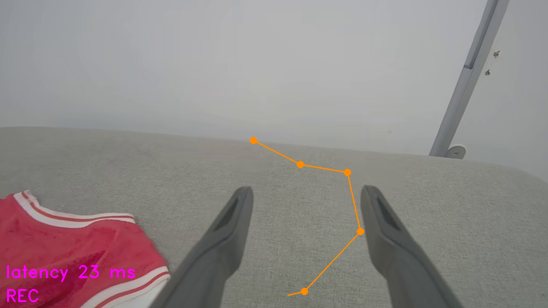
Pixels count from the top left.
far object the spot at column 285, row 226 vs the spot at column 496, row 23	The spot at column 496, row 23
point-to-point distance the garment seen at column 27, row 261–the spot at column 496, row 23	0.765 m
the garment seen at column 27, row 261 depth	0.271 m
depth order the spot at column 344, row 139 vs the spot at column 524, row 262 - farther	The spot at column 344, row 139
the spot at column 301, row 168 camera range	0.384 m
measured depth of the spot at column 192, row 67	0.567 m
